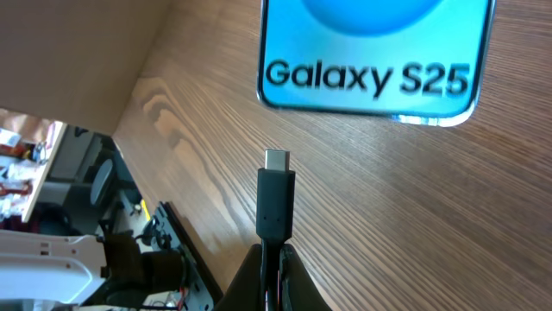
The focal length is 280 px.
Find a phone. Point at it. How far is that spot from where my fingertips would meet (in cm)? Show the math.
Where the fingertips would meet: pixel (272, 257), depth ≈ 9.5 cm
Phone: pixel (382, 59), depth ≈ 8.7 cm
Ahead = object depth − fingertip depth = 8.7 − 9.5 = -0.8 cm
Right of the fingertips ≈ 3.4 cm
Down from the fingertips ≈ -6.5 cm
Distance = √(ahead² + right² + down²) = √((-0.8)² + 3.4² + (-6.5)²) = 7.4 cm
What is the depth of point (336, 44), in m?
0.090
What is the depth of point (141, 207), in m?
2.093
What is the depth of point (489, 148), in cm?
24.7
